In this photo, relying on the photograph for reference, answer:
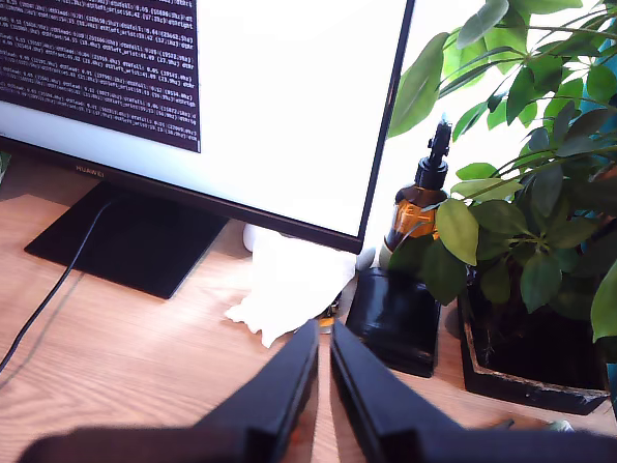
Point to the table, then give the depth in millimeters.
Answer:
[135, 357], 450 millimeters

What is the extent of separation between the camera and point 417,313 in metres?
0.485

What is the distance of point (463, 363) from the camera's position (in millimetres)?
464

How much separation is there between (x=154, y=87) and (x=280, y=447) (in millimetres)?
374

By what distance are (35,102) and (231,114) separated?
0.203 m

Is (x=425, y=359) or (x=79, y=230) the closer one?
(x=425, y=359)

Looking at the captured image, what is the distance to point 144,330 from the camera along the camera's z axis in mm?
473

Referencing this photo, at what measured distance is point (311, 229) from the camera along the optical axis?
419mm

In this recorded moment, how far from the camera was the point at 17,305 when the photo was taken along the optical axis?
0.486 m

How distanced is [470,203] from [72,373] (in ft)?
1.244

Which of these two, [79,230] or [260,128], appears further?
[79,230]

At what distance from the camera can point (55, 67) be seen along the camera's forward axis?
16.40 inches

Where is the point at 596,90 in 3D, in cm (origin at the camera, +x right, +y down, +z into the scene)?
(26.0, -12.7, 42.4)

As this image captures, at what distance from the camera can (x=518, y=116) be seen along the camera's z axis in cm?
45.9

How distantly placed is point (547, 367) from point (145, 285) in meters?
0.412

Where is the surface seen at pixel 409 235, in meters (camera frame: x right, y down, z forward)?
(0.105, 0.004, 0.490)

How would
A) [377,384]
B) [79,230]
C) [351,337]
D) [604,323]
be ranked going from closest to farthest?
[377,384] < [351,337] < [604,323] < [79,230]

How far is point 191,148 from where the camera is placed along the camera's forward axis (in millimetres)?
415
